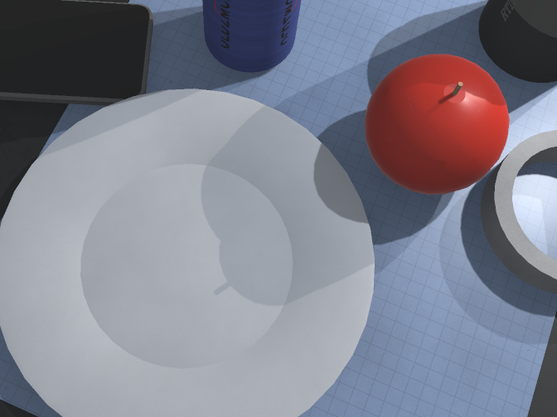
**Question:** How far does the phone located at x=29, y=50 lie from the point of view of this shot, in centimeters? Tell me briefly.
**Answer:** It's roughly 44.6 centimetres from the lens.

**Question:** The surface at x=108, y=104 — depth, in centimeters? Tell me briefly.
**Answer:** About 44.2 centimetres.

**Question:** how far away is the surface at x=491, y=236 from the camera in this shot
Report lengths in centimeters. Tell me briefly.
**Answer:** 42.5 centimetres.

